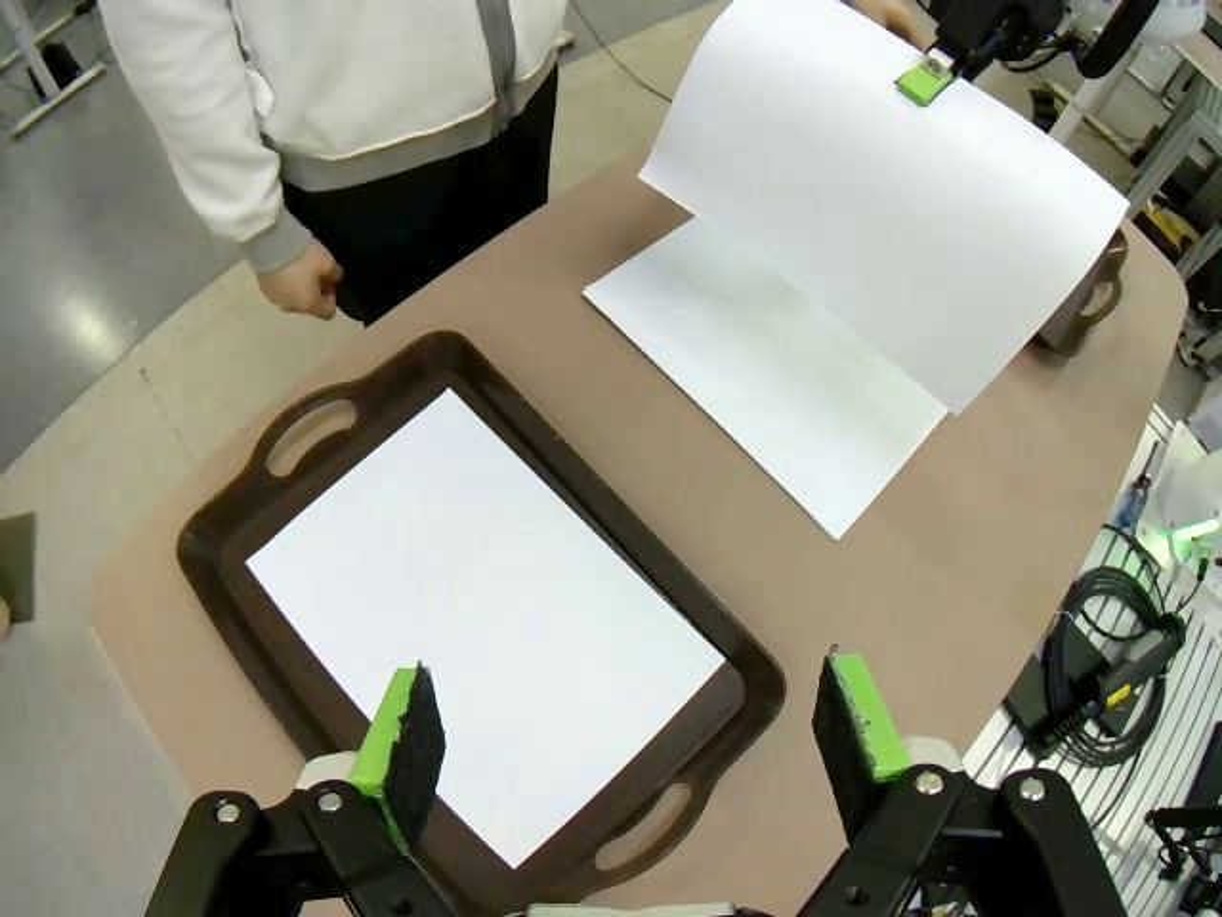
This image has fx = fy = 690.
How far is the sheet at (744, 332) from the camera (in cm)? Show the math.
Actual size ~ 29.4 cm
Edges: (655, 245), (892, 476)
Apparent size = sqrt((892 - 655)**2 + (476 - 245)**2) = 331 px
Depth = focal length * actual size / apparent size = 690 * 29.4 / 331 = 61.3 cm
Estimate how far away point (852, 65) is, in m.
0.372
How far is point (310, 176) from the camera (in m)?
0.580
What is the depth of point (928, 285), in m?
0.405
